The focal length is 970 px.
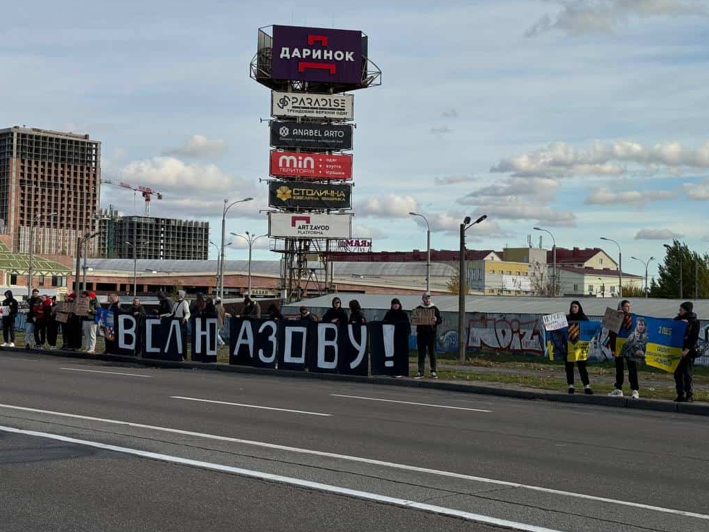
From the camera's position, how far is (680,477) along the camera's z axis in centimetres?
962

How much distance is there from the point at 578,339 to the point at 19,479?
1250 cm

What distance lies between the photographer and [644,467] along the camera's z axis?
33.5 feet

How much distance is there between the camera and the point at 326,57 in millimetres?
67627

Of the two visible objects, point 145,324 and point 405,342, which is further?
point 145,324

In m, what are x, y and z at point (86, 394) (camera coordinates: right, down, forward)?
(-4.37, 2.09, 15.93)

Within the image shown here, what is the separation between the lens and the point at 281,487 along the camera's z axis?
8.46 m

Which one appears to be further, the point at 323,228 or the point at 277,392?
the point at 323,228

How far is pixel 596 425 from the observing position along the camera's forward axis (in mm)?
14104

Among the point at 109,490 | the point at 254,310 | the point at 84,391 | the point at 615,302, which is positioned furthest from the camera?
the point at 615,302

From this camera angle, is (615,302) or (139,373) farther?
(615,302)

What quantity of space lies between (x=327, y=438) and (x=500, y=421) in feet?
11.9

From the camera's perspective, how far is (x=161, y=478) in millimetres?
8758

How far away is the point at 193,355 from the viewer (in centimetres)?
2562

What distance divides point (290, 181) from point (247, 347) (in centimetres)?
4315

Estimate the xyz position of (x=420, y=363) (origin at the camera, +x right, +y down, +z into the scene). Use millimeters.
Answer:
(1512, 2242, 22387)

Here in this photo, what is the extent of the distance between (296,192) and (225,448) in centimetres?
5702

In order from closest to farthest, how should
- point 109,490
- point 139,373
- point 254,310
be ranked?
point 109,490
point 139,373
point 254,310

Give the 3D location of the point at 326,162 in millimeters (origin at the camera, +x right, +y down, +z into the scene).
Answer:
(-1915, -7132, 66888)

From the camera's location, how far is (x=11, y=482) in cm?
851

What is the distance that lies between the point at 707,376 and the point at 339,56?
48.1 m

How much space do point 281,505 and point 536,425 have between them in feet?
22.3

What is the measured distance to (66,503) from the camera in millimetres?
7720
